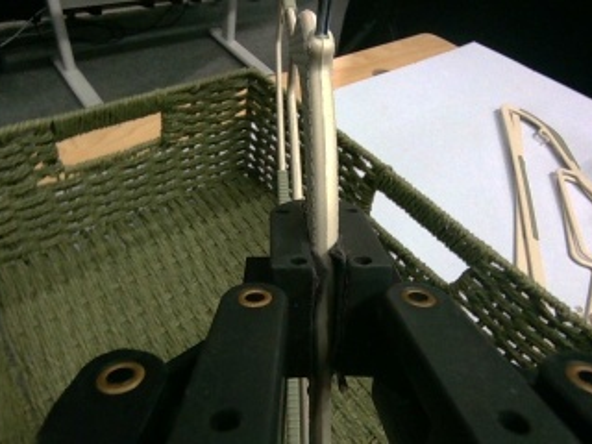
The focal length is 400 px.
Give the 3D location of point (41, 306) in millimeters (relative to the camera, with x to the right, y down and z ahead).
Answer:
(-188, 62, 286)

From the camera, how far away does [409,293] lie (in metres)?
0.07

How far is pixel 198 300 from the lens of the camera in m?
0.31

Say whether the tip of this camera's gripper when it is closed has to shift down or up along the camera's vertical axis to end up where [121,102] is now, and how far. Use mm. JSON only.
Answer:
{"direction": "up", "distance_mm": 92}

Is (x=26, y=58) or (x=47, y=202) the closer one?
(x=47, y=202)

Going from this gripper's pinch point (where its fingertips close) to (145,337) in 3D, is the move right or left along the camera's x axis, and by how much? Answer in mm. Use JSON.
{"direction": "left", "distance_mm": 113}

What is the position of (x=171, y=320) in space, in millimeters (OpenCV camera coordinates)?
(-94, 74, 297)

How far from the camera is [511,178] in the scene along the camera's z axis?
507 mm

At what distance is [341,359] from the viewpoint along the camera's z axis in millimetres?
83

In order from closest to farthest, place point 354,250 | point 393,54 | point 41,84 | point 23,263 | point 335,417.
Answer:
point 354,250
point 335,417
point 23,263
point 393,54
point 41,84

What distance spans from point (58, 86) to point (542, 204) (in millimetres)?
1682

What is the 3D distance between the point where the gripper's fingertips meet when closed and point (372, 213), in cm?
31.4

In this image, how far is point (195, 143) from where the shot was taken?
34.7 cm

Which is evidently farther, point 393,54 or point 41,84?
point 41,84

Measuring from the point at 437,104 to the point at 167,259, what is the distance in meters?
0.47

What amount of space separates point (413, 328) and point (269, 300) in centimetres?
2.5

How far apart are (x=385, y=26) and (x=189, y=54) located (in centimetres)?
88.3

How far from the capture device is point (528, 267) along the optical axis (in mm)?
405

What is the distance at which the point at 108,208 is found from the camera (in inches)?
12.94

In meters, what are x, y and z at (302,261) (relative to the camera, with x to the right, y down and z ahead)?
(0.001, 0.008, 0.083)

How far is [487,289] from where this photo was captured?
0.25 m

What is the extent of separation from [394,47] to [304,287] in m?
0.78

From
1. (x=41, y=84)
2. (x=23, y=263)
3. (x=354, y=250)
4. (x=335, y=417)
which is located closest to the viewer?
(x=354, y=250)

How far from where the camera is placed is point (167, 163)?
342 millimetres

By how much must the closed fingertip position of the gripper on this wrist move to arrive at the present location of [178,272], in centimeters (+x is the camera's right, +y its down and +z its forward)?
(-10.0, 3.4, 21.0)

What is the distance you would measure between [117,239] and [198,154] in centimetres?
10.3

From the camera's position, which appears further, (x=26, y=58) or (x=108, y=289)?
(x=26, y=58)
